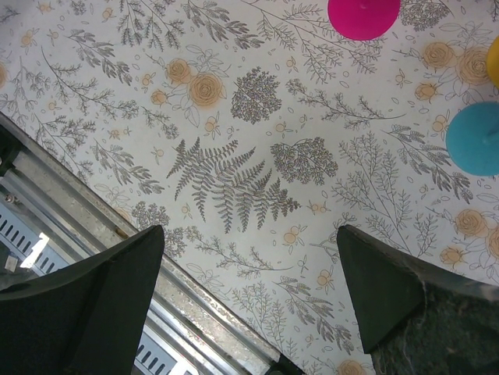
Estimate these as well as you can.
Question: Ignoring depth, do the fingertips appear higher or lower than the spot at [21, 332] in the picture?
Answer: In the picture, the fingertips appear higher than the spot at [21, 332].

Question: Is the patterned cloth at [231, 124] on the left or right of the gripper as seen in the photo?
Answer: Left for the patterned cloth at [231, 124].

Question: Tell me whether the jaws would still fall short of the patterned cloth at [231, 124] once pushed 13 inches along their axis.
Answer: no

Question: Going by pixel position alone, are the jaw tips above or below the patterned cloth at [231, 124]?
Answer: The jaw tips appear below the patterned cloth at [231, 124] in the image.

